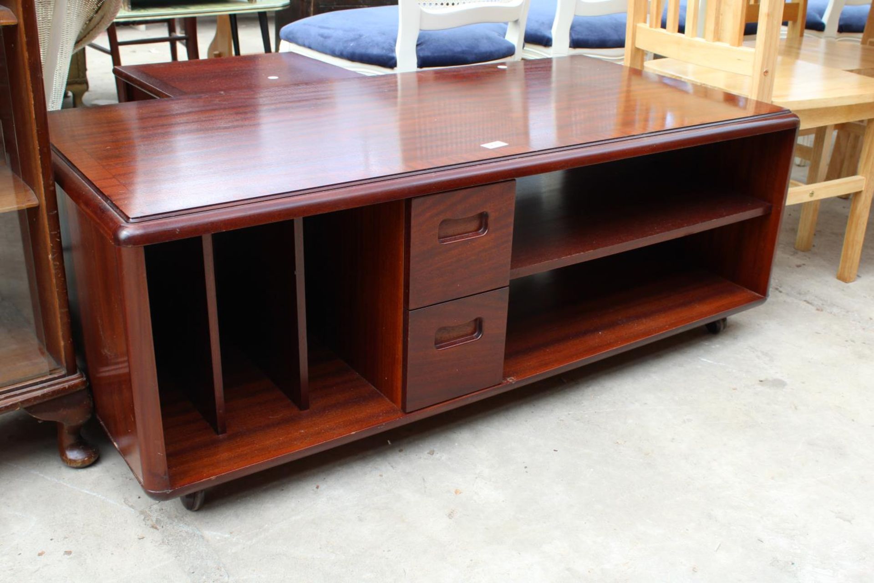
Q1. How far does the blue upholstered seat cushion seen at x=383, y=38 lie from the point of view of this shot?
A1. 2.97 metres

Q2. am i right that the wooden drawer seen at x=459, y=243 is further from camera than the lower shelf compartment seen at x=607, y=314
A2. no

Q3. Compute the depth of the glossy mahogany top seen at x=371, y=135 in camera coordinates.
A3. 2.04 metres

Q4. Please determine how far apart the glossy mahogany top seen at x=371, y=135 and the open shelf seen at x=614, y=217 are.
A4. 0.47 metres

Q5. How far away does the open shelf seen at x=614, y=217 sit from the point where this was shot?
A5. 2.27 metres

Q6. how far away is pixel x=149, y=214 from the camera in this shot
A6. 1.71 metres

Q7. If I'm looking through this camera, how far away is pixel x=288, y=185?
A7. 1.82 metres

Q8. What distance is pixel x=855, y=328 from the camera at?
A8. 2.48 metres

